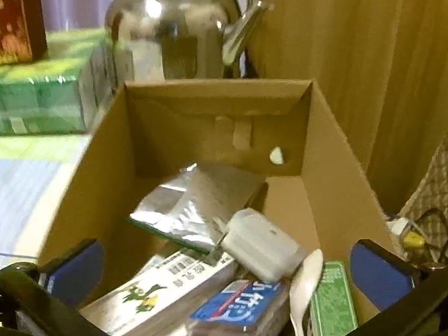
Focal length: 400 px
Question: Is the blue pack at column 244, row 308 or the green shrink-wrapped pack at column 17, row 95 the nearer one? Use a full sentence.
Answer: Comparing the blue pack at column 244, row 308 with the green shrink-wrapped pack at column 17, row 95, the nearer to the camera is the blue pack.

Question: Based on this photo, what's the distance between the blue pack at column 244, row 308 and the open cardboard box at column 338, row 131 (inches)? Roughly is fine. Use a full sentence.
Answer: A string stretched from the blue pack at column 244, row 308 to the open cardboard box at column 338, row 131 would measure 6 inches.

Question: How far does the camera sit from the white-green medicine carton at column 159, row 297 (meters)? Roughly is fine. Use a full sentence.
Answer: In this image, the depth of the white-green medicine carton at column 159, row 297 is roughly 0.27 meters.

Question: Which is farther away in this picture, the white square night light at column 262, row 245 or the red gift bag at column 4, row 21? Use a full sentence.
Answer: Checking the white square night light at column 262, row 245 against the red gift bag at column 4, row 21, the farther from the camera turns out to be the red gift bag.

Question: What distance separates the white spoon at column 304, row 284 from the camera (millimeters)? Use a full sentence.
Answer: The camera sees the white spoon at column 304, row 284 at a depth of 273 millimeters.

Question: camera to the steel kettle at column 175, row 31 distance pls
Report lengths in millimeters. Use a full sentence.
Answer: The camera sees the steel kettle at column 175, row 31 at a depth of 552 millimeters.

